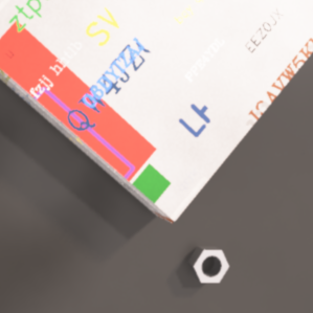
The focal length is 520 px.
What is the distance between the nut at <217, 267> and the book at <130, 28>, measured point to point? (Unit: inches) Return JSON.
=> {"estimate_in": 3.8}
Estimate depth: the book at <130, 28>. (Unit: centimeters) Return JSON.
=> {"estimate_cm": 17.5}
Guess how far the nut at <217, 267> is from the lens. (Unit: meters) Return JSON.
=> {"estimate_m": 0.204}
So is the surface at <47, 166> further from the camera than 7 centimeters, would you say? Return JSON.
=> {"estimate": true}
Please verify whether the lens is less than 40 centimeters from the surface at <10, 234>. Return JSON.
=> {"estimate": true}
